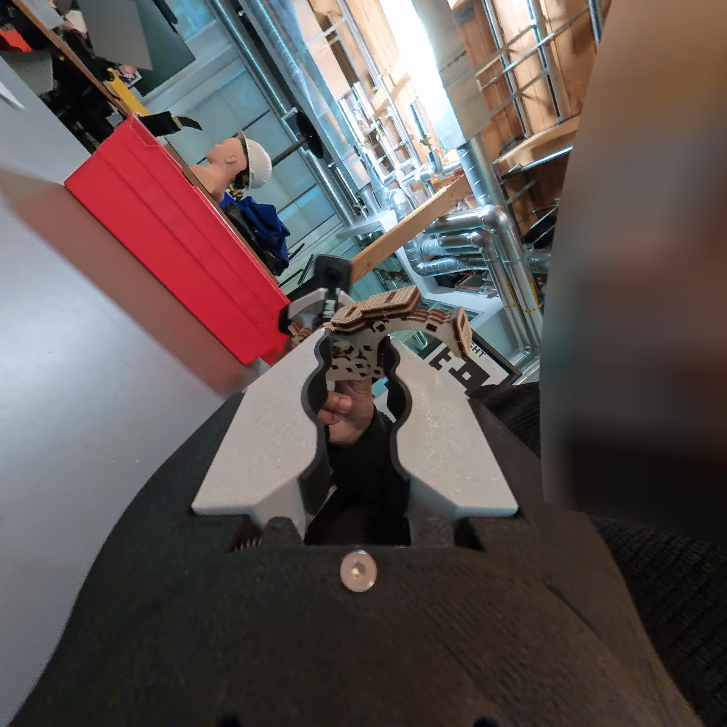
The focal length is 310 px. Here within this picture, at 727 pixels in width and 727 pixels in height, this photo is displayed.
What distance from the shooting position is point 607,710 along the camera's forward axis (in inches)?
1.48

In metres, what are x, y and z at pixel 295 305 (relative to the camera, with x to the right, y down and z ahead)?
(-0.052, -0.044, 0.232)

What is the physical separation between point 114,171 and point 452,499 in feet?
1.446

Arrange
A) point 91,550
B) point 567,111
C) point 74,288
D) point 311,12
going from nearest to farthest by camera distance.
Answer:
point 91,550, point 74,288, point 567,111, point 311,12

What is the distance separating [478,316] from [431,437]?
3.611 metres

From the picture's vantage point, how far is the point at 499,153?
9.867ft

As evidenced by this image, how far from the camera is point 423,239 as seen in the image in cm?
419.1

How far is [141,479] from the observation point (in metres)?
0.152

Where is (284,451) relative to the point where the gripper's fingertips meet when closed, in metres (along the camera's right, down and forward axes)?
(-0.020, 0.036, -0.077)

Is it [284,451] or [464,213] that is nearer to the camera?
[284,451]

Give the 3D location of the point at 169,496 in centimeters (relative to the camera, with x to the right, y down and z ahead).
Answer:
(-4.2, 2.8, 6.5)

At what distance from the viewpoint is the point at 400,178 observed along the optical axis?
3952mm

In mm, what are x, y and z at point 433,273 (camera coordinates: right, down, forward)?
(956, -1225, 4172)

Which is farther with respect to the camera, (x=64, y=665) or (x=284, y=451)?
(x=284, y=451)

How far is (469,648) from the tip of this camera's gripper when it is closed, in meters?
0.124

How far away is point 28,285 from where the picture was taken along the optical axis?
0.178 m

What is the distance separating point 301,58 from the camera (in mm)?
4054

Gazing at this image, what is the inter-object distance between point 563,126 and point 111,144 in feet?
10.026

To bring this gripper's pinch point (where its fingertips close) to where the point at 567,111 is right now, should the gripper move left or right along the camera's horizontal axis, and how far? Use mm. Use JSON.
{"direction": "right", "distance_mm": 1618}

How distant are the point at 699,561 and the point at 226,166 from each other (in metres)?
1.977

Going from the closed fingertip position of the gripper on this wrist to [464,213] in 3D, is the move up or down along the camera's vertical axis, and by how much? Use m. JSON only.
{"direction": "up", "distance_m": 1.362}

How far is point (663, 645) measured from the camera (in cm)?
14.7

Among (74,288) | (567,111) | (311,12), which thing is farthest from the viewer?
(311,12)

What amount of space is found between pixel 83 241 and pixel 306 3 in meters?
5.253

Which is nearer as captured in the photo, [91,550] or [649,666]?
[649,666]

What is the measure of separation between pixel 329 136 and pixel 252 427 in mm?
5780

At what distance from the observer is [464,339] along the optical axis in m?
0.129
